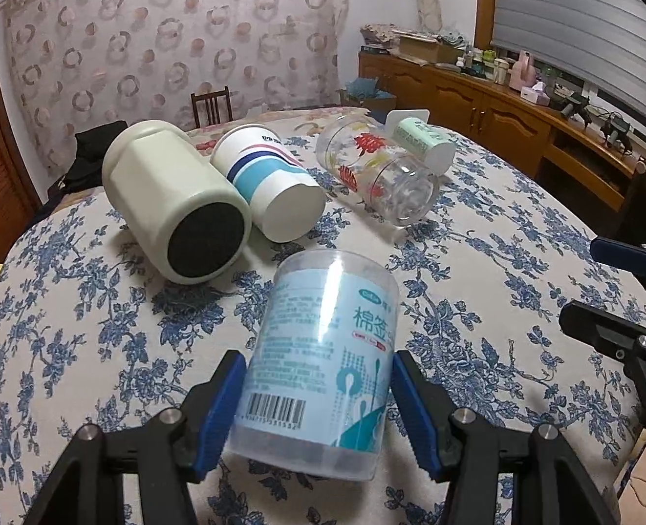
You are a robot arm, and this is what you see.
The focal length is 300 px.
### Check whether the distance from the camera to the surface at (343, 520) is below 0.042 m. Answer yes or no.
No.

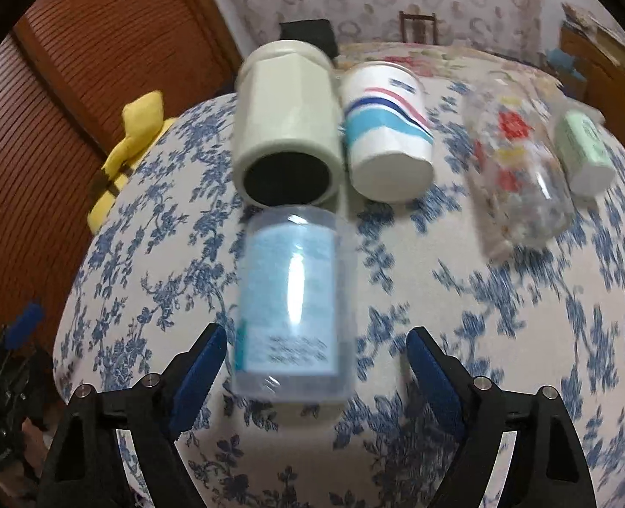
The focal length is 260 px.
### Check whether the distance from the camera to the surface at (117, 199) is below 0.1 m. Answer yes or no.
No.

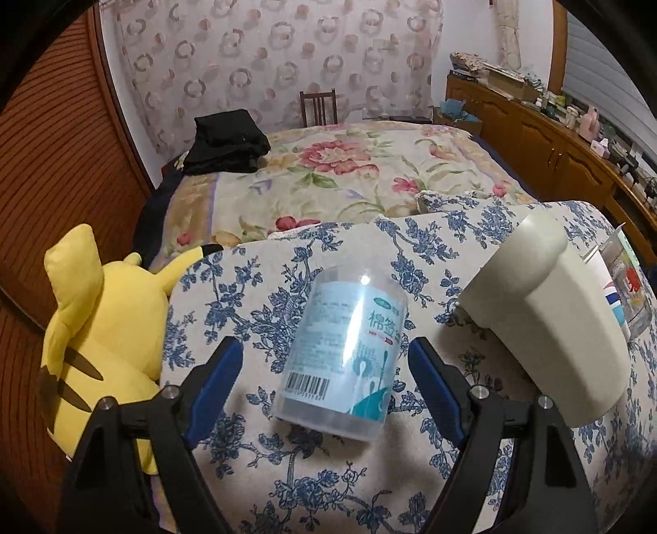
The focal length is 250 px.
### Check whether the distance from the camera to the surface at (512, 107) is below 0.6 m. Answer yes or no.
No.

